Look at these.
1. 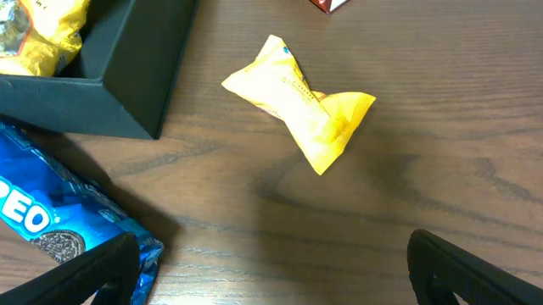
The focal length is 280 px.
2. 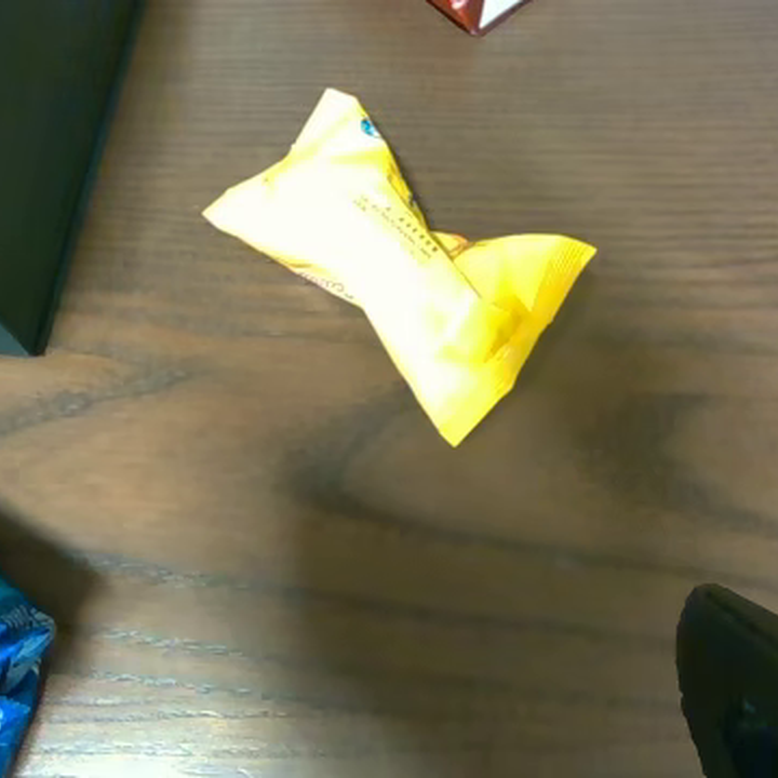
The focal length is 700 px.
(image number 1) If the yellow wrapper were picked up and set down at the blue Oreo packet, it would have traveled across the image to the left.
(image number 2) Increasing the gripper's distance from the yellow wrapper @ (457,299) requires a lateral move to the left.
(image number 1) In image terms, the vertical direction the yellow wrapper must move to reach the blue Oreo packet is down.
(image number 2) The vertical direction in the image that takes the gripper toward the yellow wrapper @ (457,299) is up.
